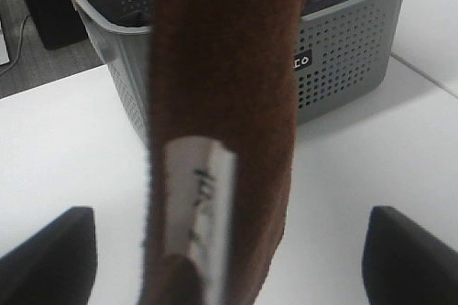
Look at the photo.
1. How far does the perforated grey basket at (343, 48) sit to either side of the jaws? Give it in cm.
right by 12.1 cm
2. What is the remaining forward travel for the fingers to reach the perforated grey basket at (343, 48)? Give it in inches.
approx. 13.9 in
